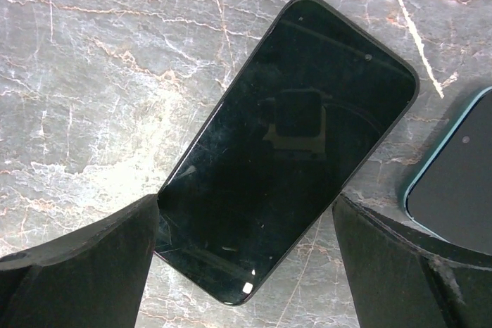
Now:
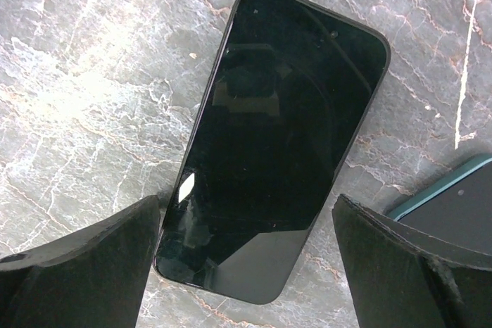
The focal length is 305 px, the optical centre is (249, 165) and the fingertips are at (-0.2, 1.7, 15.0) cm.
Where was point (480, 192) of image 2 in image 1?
[487, 131]
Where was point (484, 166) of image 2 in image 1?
[478, 102]
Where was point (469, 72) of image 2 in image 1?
[414, 21]
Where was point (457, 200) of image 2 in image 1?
[465, 149]
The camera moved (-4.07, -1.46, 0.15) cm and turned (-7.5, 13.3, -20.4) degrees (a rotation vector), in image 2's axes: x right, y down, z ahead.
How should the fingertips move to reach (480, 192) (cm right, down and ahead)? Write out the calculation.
Match in image 1: (487, 131)
Lens distortion: small
Without the rotation = (487, 131) rotated by (7.5, -13.3, 20.4) degrees = (395, 161)
Parallax in x = 395 − 480 = -85 px
Pixels from centre = 395 − 249 = 146 px
Depth = (focal length × move right − pixels from centre × move ahead) ÷ parallax = (305 × (-4.07) − 146 × 0.15) ÷ (-85) = (-1241.35 − 21.9) ÷ (-85) = -1263.25 ÷ (-85) = 14.9 cm
Right of the camera ≈ 11.5 cm
Down from the camera ≈ 1.3 cm
From the fingertips = (right, down, depth) − fingertips = (11.5, 1.3, 14.9) − (-0.2, 1.7, 15.0) = (11.7, -0.4, -0.1) cm
Between the fingers? no
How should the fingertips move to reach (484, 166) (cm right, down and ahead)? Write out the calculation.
Match in image 1: (478, 102)
Lens distortion: small
Without the rotation = (478, 102) rotated by (7.5, -13.3, 20.4) degrees = (399, 135)
Parallax in x = 399 − 484 = -85 px
Pixels from centre = 399 − 249 = 150 px
Depth = (focal length × move right − pixels from centre × move ahead) ÷ parallax = (305 × (-4.07) − 150 × 0.15) ÷ (-85) = (-1241.35 − 22.5) ÷ (-85) = -1263.85 ÷ (-85) = 14.9 cm
Right of the camera ≈ 11.7 cm
Down from the camera ≈ 0.0 cm
From the fingertips = (right, down, depth) − fingertips = (11.7, 0.0, 14.9) − (-0.2, 1.7, 15.0) = (11.9, -1.7, -0.1) cm
Between the fingers? no
